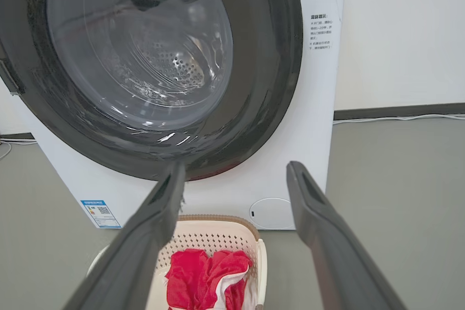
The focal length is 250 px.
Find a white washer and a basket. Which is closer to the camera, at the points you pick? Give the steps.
White washer: pixel (264, 136), depth ≈ 42.2 cm
Basket: pixel (214, 233), depth ≈ 55.3 cm
Compare the depths: 42.2 < 55.3
Answer: white washer
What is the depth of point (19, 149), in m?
1.335
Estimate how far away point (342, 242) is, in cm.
6.9
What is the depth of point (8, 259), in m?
0.703
